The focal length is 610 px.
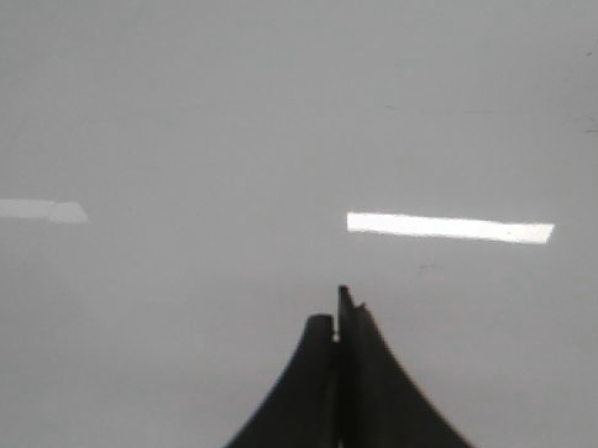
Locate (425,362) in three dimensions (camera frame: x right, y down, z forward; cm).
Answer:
(7.6, 8.2, 36.5)

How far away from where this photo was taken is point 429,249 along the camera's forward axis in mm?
369

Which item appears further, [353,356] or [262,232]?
[262,232]

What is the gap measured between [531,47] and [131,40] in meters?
0.261

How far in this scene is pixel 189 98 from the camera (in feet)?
1.321

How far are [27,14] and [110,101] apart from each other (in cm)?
9.0

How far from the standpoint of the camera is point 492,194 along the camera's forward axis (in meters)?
0.365

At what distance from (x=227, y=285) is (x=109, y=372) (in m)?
0.093

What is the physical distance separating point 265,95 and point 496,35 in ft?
0.496

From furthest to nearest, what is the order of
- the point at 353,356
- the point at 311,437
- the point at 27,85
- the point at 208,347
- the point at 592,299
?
the point at 27,85
the point at 208,347
the point at 592,299
the point at 353,356
the point at 311,437

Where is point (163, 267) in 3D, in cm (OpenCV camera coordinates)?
(-8.6, 2.7, 39.8)

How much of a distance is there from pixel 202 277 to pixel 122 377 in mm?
79

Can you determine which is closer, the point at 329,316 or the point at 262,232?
the point at 329,316

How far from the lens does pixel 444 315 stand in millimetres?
365

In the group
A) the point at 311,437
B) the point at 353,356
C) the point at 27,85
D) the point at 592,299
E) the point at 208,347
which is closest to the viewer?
the point at 311,437

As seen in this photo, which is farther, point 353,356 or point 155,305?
point 155,305

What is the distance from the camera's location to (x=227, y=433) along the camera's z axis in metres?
0.380

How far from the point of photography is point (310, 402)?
0.083 meters

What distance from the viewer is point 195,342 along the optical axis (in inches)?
15.36

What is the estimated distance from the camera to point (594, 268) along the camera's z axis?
1.156 ft

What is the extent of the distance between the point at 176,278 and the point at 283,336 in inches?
3.09

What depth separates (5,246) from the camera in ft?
1.382

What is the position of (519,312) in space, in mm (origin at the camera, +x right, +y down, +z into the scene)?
(130, 52, 358)
